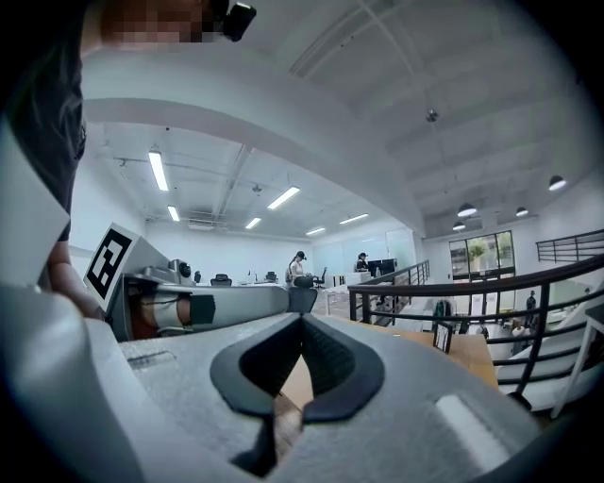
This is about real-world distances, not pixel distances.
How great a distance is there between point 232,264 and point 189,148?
14.562ft

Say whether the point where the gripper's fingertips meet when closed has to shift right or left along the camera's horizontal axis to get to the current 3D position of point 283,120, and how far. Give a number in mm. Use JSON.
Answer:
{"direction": "left", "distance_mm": 154}

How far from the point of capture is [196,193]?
350.2cm

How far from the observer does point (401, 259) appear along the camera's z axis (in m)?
4.53

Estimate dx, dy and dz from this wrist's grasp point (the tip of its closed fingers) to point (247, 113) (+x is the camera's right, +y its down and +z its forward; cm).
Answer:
(-37.6, -92.3, 63.1)

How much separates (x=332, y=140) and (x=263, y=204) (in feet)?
13.43

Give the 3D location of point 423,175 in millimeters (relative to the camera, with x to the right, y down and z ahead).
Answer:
(3640, -1975, 3333)

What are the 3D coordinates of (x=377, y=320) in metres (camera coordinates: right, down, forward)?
(1.022, 1.099, 1.672)

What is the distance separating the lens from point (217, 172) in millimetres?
2779

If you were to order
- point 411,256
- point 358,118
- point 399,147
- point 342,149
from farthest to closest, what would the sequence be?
point 411,256 > point 399,147 > point 358,118 > point 342,149

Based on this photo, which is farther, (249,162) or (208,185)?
(208,185)

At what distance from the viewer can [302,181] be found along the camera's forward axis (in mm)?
3879

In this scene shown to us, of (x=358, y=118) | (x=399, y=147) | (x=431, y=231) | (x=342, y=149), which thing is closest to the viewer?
(x=342, y=149)

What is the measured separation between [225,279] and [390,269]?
13.890ft

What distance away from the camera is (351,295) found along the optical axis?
1278 millimetres

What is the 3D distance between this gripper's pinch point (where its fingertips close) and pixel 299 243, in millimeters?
7028

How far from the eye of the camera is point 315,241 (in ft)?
24.16

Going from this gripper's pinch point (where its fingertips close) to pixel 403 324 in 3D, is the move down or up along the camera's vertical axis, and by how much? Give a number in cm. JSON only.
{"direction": "down", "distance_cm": 140.5}

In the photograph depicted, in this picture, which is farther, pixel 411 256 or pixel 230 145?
pixel 411 256

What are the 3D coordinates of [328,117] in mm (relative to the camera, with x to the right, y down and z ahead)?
(303, -1490, 1379)

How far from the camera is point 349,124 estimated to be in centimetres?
173.9

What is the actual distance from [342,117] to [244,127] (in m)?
1.61

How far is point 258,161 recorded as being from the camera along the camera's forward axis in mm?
2883

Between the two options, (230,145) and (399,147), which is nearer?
(230,145)

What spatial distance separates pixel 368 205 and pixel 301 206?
277.2cm

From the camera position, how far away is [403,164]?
306.1 cm

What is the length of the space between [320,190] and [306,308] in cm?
378.5
